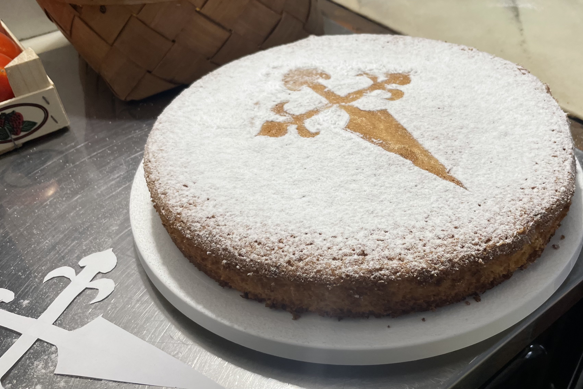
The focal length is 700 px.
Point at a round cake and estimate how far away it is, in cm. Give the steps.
Position in the image: (361, 173)
Opposite edges: (147, 180), (572, 169)
Span in the image = √((572 − 147)² + (180 − 169)²) = 425 px
Physical span ≈ 28.7 cm
Distance from the camera = focal length × physical span / span in the image = 700 × 28.7 / 425 = 47.3 cm
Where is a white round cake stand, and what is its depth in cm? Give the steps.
Position in the image: (351, 331)
Opposite edges: (154, 283), (541, 304)
Span in the image = √((541 − 154)² + (304 − 283)²) = 388 px
Physical span ≈ 23.5 cm
Distance from the camera = focal length × physical span / span in the image = 700 × 23.5 / 388 = 42.4 cm
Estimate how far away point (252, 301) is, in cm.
43.6
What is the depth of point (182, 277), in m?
0.45
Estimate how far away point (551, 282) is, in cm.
43.3
